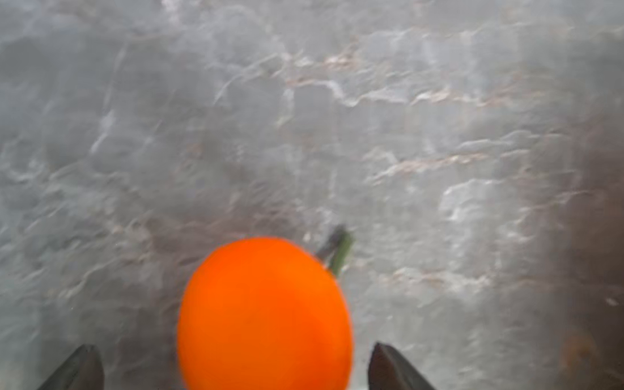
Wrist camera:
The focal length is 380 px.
1. The point at (88, 261) or the point at (290, 35), which one's closer?
the point at (88, 261)
2. From the camera's point of view, is the point at (499, 365) more than 80 millimeters away? (yes/no)
yes
3. Tell me the distance between the camera and the point at (286, 183).
120 millimeters
4. Which is farther from the spot the photo was taken from, the point at (208, 86) or the point at (470, 64)?
the point at (470, 64)
5. I'd like to know the distance between the point at (286, 183) and the point at (60, 301).
70 millimeters
6. From the camera, how far is the point at (60, 301)?
94 millimeters
